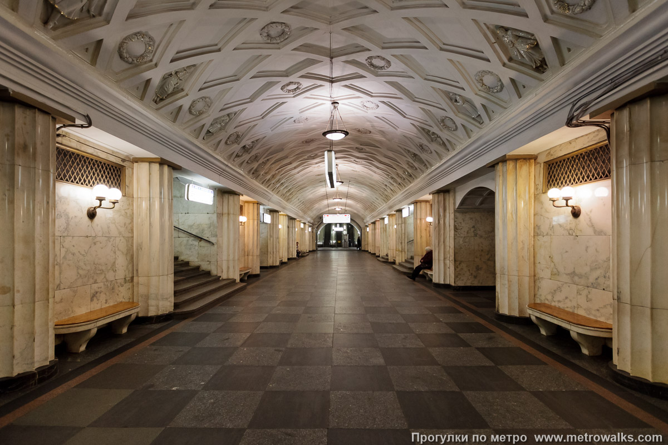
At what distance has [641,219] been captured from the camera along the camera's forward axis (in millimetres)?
3316

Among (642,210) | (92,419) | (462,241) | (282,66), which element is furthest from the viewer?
(462,241)

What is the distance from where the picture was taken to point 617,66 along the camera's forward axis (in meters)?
3.31

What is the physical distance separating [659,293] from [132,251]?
7.81 m

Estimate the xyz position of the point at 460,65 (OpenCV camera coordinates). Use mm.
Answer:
(2159, -2682, 5301)

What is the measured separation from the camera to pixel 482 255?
963cm

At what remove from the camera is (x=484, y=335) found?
17.2ft

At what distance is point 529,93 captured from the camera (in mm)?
4836

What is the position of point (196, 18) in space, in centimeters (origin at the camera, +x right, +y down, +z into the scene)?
(-184, -273, 414)

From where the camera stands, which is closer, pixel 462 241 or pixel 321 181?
pixel 462 241

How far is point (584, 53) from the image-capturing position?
3711 mm

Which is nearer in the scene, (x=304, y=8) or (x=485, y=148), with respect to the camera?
(x=304, y=8)

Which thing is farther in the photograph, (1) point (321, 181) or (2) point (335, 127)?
(1) point (321, 181)

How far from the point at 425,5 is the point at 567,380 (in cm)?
498

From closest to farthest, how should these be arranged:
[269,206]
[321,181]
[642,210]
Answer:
1. [642,210]
2. [269,206]
3. [321,181]

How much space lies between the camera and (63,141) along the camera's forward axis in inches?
179

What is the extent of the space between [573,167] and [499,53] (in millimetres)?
2236

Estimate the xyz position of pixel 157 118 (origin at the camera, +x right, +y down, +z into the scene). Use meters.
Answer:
(-3.04, -1.80, 5.37)

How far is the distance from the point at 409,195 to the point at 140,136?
10.8 meters

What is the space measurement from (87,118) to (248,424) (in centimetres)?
406

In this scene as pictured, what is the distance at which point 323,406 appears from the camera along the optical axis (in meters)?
2.99

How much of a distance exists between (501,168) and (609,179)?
6.22 feet

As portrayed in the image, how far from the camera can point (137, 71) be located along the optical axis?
4441 mm
